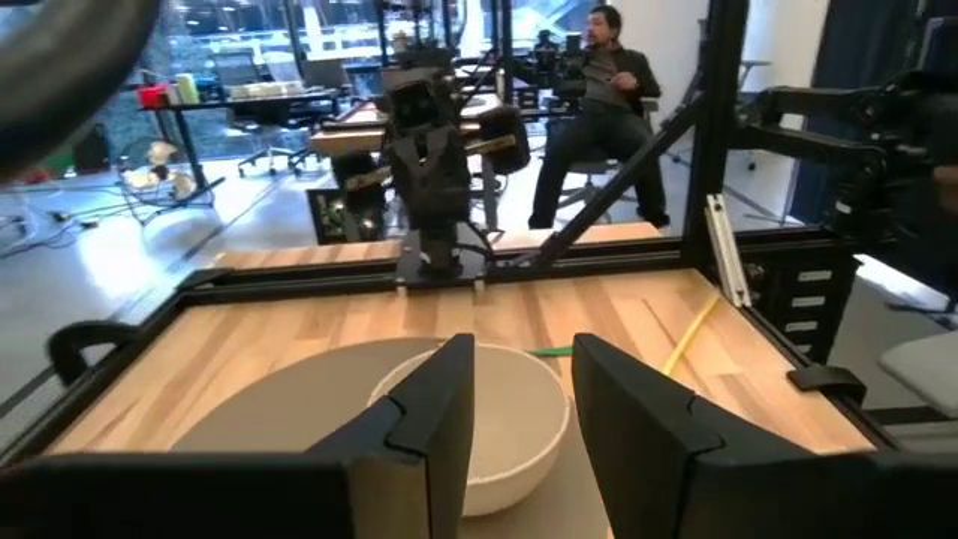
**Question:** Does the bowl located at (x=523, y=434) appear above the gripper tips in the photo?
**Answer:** no

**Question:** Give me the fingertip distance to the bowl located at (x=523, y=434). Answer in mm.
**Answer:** 289 mm

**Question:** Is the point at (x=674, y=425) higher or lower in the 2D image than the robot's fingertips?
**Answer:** lower

